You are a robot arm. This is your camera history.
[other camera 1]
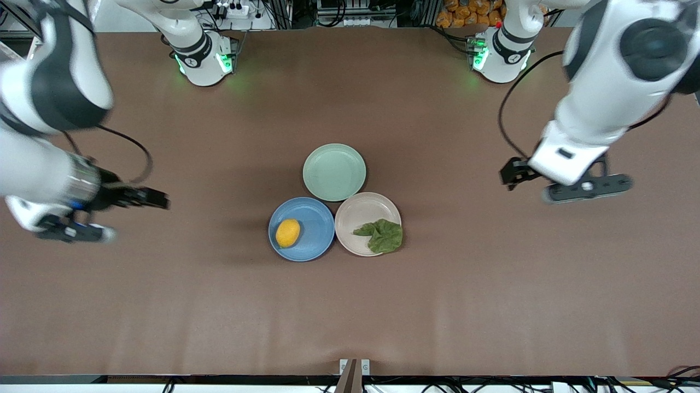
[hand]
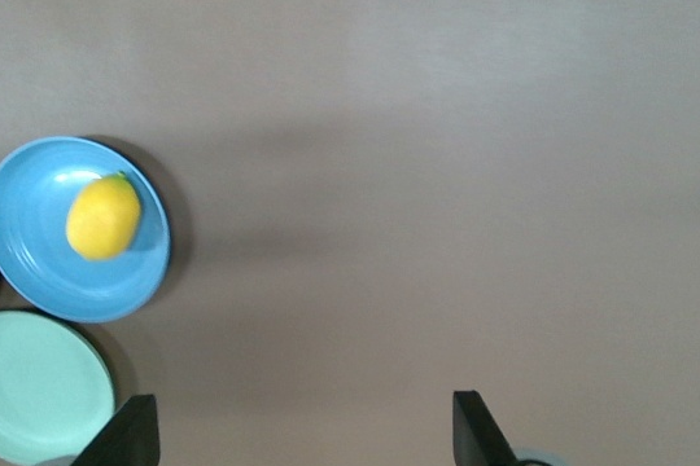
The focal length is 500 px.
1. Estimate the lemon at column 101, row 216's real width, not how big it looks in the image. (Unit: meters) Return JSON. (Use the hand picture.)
{"answer_m": 0.076}
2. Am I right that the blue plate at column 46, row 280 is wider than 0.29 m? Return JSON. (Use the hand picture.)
{"answer": false}
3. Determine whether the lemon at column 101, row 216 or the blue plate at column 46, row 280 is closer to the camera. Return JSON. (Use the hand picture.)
{"answer": "lemon"}
